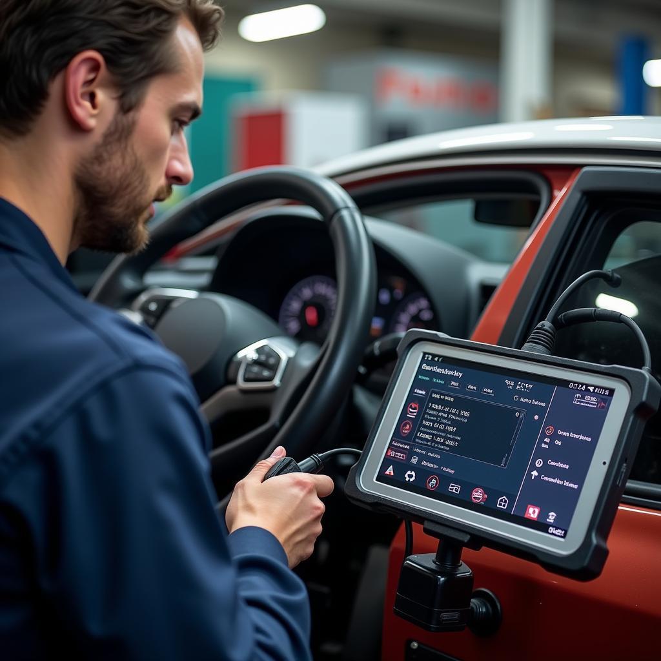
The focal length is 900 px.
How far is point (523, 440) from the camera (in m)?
0.978
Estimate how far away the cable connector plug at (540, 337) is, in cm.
107.3
